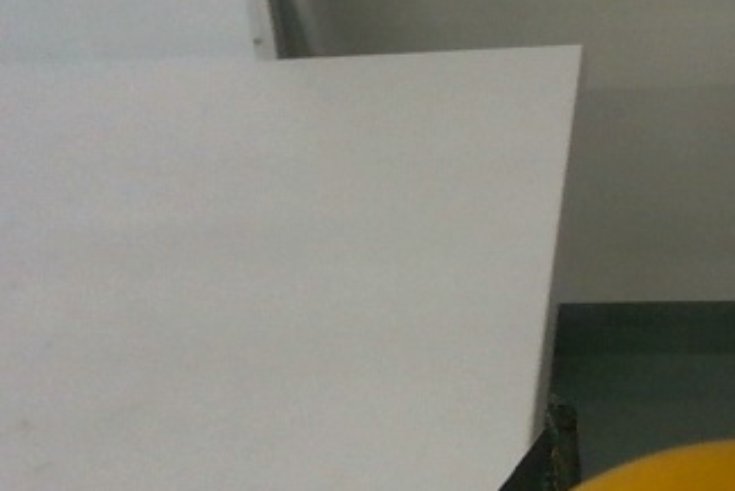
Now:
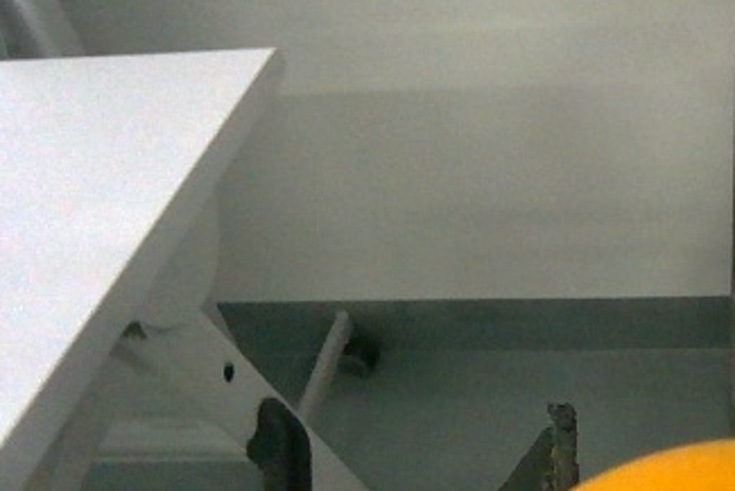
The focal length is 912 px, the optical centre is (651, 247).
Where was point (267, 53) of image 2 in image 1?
[578, 49]
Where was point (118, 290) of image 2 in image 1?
[546, 303]
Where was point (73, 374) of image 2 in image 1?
[539, 394]
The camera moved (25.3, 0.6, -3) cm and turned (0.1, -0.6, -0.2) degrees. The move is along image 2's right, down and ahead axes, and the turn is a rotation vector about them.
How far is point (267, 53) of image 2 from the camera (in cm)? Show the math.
Match in image 1: (578, 49)
Lens distortion: small
Without the rotation = (578, 49) rotated by (-0.1, 0.6, 0.2) degrees = (588, 51)
Disparity in x = 588 − 267 = 321 px
Pixels from centre = 588 − 651 = -63 px
Depth = (focal length × move right − pixels from centre × move ahead) ÷ disparity = (912 × 25.3 − (-63) × (-3)) ÷ 321 = (23073.6 − 189) ÷ 321 = 22884.6 ÷ 321 = 71.3 cm
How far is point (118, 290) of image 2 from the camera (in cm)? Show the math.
Match in image 1: (546, 303)
Lens distortion: small
Without the rotation = (546, 303) rotated by (-0.1, 0.6, 0.2) degrees = (555, 304)
Disparity in x = 555 − 118 = 437 px
Pixels from centre = 555 − 651 = -96 px
Depth = (focal length × move right − pixels from centre × move ahead) ÷ disparity = (912 × 25.3 − (-96) × (-3)) ÷ 437 = (23073.6 − 288) ÷ 437 = 22785.6 ÷ 437 = 52.1 cm
